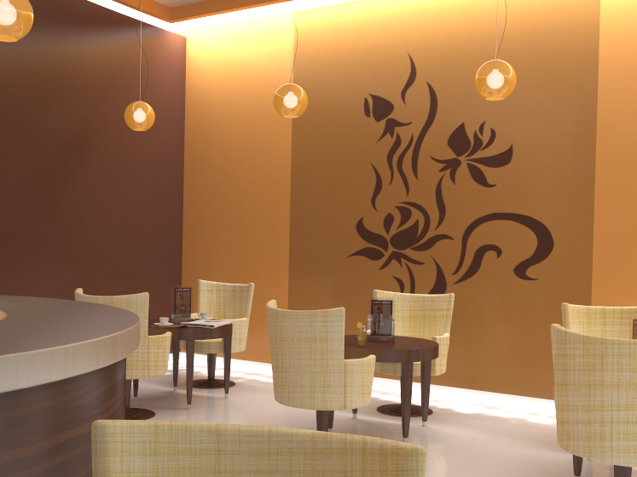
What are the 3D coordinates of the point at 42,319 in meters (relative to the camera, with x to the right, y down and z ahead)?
(-1.06, 0.31, 2.86)

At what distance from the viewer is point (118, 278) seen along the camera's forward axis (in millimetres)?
7998

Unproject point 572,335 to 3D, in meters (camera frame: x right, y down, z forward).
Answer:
(1.29, 0.49, 3.86)

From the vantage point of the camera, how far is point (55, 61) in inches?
284

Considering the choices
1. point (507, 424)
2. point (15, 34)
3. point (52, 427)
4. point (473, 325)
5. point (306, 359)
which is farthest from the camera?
point (473, 325)

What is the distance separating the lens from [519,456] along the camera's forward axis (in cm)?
513

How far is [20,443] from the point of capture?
6.88 feet

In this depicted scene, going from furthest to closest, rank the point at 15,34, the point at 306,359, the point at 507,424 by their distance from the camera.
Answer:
the point at 507,424, the point at 306,359, the point at 15,34

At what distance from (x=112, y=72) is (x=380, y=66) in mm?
2783

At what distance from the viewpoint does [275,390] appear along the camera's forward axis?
503 cm

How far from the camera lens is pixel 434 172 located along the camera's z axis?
7206 millimetres

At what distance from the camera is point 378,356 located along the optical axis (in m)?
5.34

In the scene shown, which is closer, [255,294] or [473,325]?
[473,325]

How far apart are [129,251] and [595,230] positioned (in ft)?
15.5

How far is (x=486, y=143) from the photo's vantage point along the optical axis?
22.8 ft

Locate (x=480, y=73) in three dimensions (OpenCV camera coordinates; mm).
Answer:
(1164, -1185, 5496)

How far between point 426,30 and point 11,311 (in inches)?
207

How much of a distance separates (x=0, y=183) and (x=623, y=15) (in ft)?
18.0

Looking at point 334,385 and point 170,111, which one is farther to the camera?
point 170,111

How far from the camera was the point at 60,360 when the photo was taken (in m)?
2.17

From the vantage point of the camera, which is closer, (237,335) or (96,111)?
(237,335)

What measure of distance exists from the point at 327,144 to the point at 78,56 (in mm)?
2630

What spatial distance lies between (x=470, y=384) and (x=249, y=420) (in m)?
2.20
